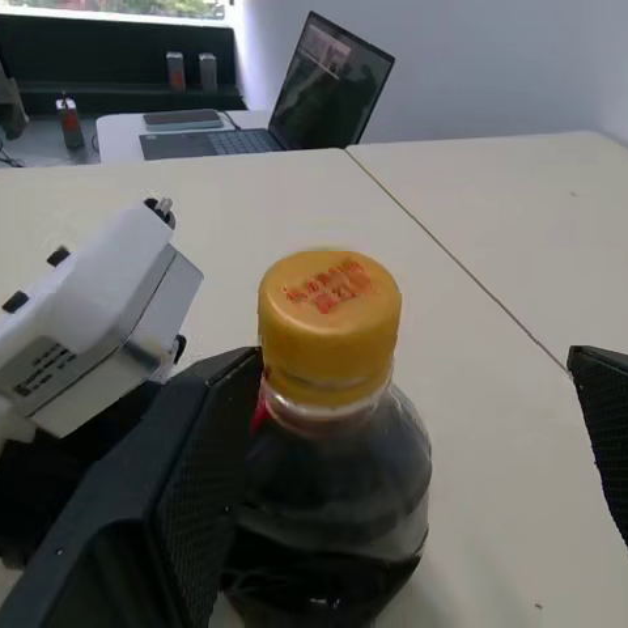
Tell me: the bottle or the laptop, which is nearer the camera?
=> the bottle
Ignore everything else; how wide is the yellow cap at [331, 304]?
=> 0.027 meters
